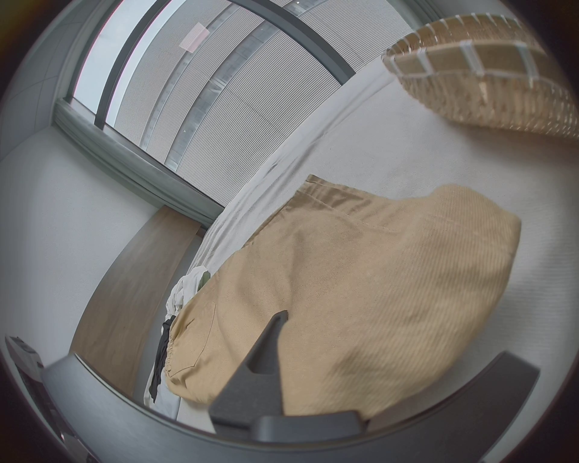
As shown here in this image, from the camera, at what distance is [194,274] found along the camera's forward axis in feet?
1.496

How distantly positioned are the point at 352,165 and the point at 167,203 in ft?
4.777

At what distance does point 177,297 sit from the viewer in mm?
425

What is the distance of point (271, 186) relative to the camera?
389 millimetres

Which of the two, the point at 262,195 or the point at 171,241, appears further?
the point at 171,241

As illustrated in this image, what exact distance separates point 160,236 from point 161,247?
9.2 centimetres

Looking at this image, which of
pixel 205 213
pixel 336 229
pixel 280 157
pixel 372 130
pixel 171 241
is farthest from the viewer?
pixel 205 213

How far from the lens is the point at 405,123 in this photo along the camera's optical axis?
0.437 feet

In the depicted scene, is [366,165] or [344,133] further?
[344,133]

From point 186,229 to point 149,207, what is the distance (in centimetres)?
43.1

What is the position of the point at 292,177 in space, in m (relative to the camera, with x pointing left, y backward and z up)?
(-0.007, -0.316, 0.114)

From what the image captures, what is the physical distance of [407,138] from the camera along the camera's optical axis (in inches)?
4.77

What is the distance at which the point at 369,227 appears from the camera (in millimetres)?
99

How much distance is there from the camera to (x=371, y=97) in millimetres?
251

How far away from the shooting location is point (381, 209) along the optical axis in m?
0.099

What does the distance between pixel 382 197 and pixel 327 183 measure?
0.075m

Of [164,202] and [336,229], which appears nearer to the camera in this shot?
[336,229]

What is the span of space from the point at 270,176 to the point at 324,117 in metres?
0.280

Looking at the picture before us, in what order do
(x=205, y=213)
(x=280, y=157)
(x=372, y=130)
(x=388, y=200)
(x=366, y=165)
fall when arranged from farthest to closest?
(x=205, y=213) > (x=280, y=157) > (x=372, y=130) > (x=366, y=165) > (x=388, y=200)

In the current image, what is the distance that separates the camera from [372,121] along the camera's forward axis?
194 millimetres

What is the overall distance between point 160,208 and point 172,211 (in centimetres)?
10.6

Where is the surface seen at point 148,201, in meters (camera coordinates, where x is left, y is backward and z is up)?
(1.253, -1.082, 0.267)

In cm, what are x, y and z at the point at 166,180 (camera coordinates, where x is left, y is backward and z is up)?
(96.0, -100.0, 40.7)
